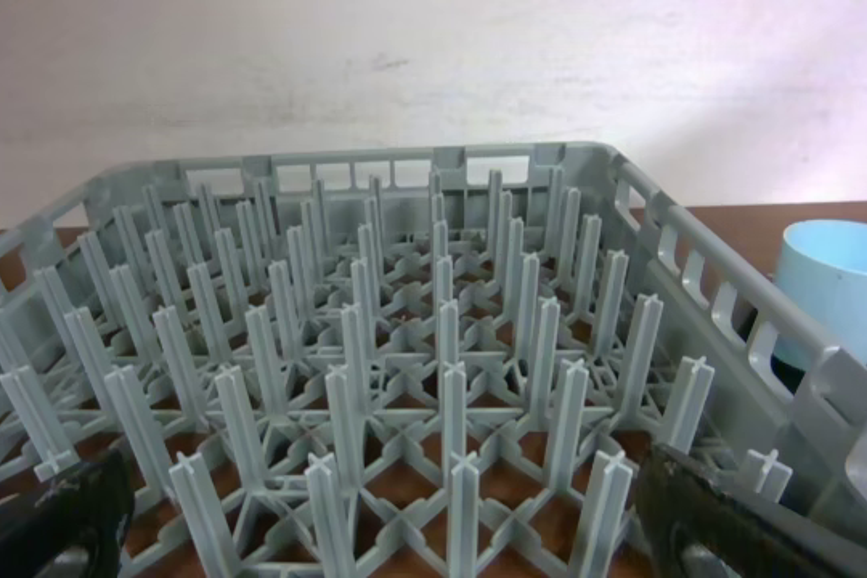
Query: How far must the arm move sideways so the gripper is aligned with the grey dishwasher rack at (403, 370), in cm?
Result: Roughly 1.0 centimetres right.
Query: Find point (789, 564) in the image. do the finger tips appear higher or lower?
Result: In the image, the finger tips appear higher than point (789, 564).
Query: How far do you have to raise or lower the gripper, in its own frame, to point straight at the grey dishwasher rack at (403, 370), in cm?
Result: The gripper should go 12.6 centimetres down.
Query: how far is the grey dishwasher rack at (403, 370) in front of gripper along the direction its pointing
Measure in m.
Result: 0.214 metres in the pointing direction.
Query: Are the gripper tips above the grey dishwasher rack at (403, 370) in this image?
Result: No.
